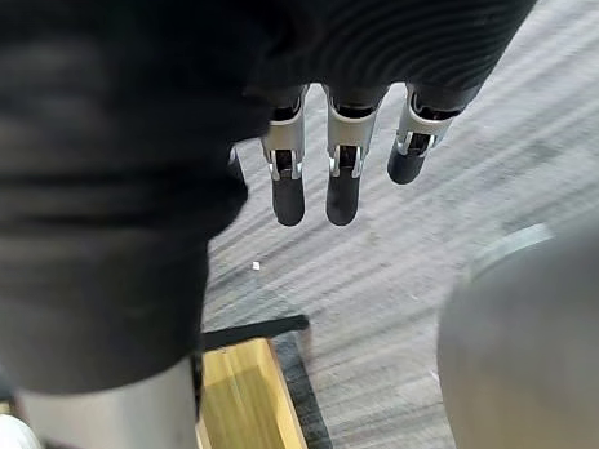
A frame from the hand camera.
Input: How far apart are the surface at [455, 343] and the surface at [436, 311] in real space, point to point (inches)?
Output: They're about 18.2 in apart.
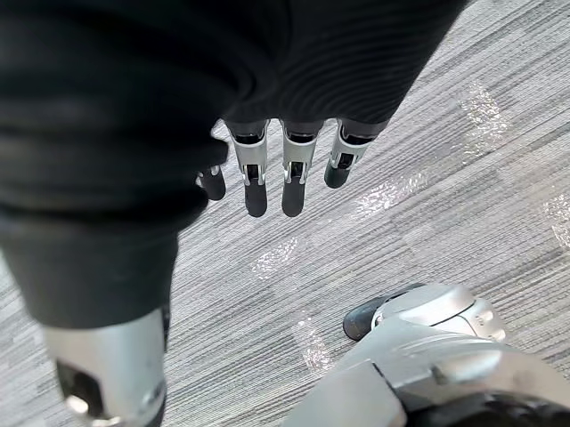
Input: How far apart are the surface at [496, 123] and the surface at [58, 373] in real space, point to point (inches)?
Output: They're about 27.1 in apart.
